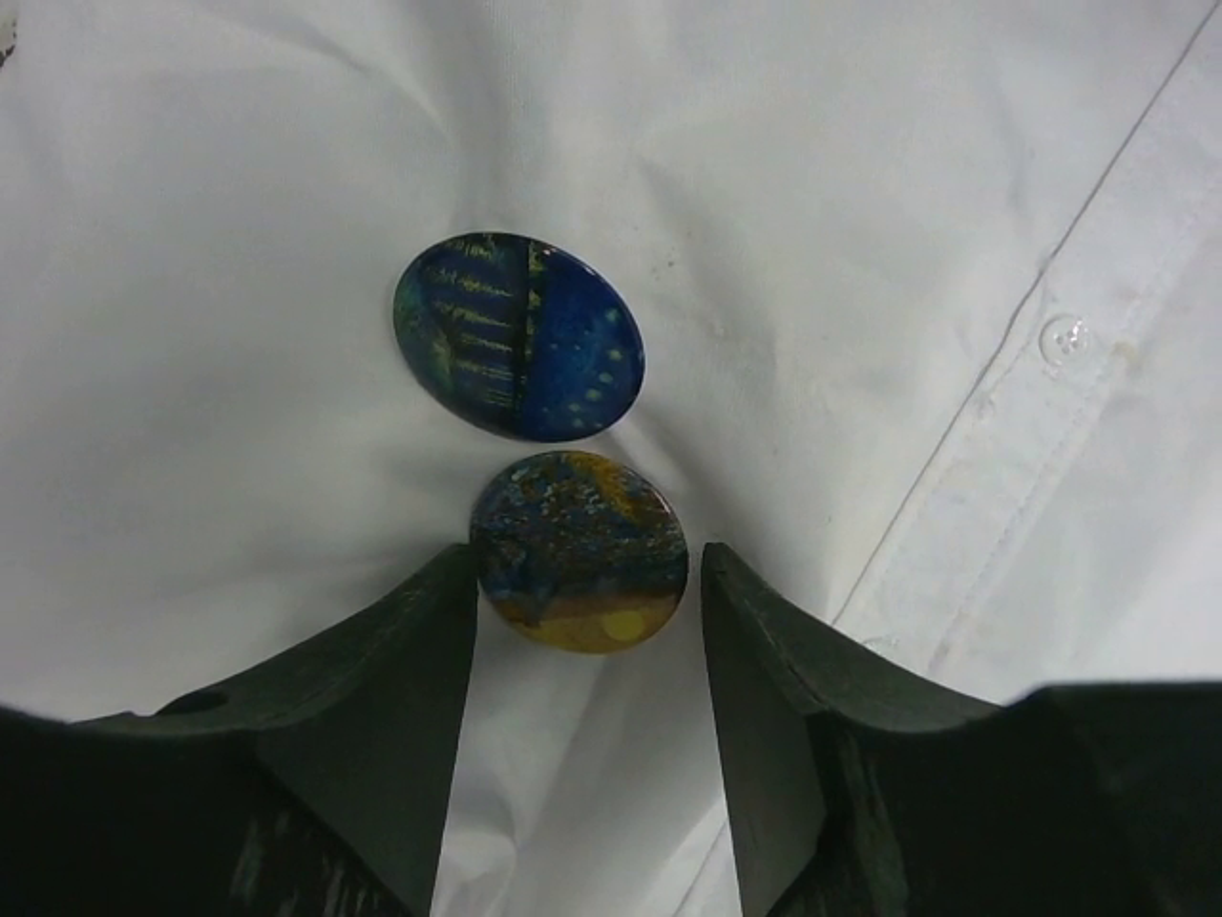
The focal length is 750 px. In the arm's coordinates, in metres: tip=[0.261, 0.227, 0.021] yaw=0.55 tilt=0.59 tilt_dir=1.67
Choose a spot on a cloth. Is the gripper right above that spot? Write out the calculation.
Cloth: pixel (905, 239)
Where the gripper would land: (585, 561)
Error right in the image ≈ 0.071 m
Error up in the image ≈ 0.058 m
Image right, in the arm's axes = (cos(yaw), sin(yaw)) = (cos(0.55), sin(0.55)) = (0.853, 0.523)
Image up, in the arm's axes = (-sin(yaw), cos(yaw)) = (-0.523, 0.853)
Move = error right · image right + error up · image up = 0.071 · (0.853, 0.523) + 0.058 · (-0.523, 0.853) = (0.030, 0.087) m
Goal = tip + move = (0.261, 0.227) + (0.030, 0.087) = (0.291, 0.314) m
Distance to move = √(0.030² + 0.087²) = 0.092 m
Lined up (within 0.02 m)? 0.092 ≥ 0.02, so no
